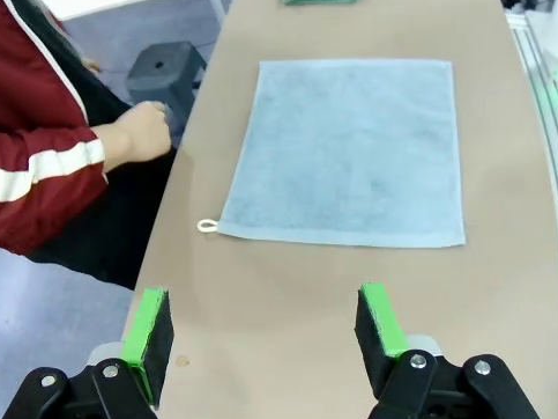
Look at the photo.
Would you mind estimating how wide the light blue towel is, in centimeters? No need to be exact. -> 34 cm
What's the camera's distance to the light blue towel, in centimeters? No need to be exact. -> 61 cm
